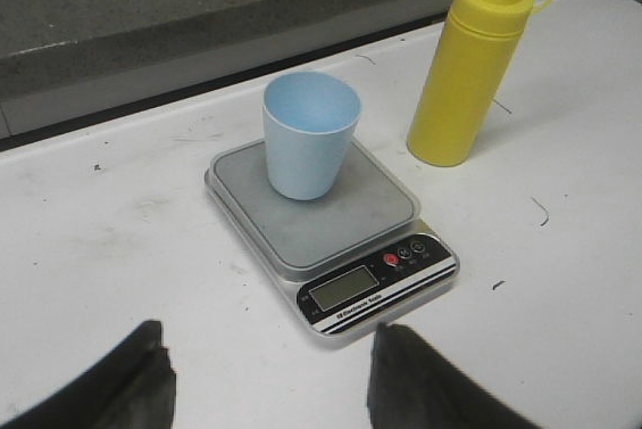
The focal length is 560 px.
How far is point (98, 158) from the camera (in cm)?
53.3
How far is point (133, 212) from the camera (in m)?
0.493
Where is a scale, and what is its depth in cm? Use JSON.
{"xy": [352, 257], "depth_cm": 44.6}
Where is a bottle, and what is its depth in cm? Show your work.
Position in the image: (486, 19)
Edge pixels: (434, 57), (498, 84)
Span in pixels = √((498 − 434)² + (84 − 57)²) = 69 px
Physical span ≈ 6.0 cm
Distance = focal length × physical span / span in pixels = 560 × 6.0 / 69 = 48.7 cm
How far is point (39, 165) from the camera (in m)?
0.520
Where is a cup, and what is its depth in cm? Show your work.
Position in the image: (313, 109)
Edge pixels: (312, 72), (312, 198)
Span in pixels = 198 − 72 = 126 px
Physical span ≈ 9.9 cm
Distance = focal length × physical span / span in pixels = 560 × 9.9 / 126 = 44.0 cm
